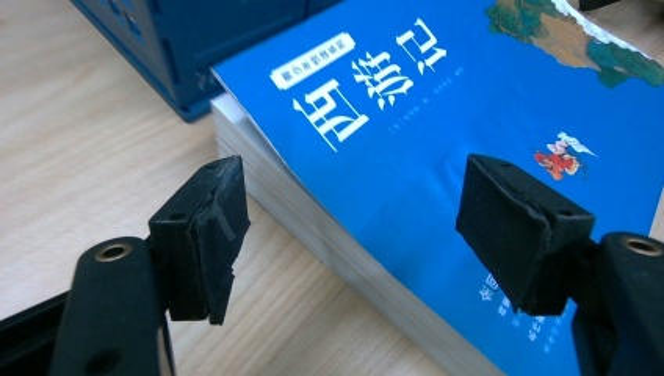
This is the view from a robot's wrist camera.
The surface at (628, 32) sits 31.1 centimetres from the camera.
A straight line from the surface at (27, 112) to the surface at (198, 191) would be 15.4 centimetres long.
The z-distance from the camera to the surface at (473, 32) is 18.9 centimetres.
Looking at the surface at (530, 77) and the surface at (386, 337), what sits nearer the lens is the surface at (386, 337).
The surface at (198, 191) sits 8.1 centimetres from the camera.
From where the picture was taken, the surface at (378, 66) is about 15.6 centimetres away.
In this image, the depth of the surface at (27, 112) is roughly 16.8 centimetres.
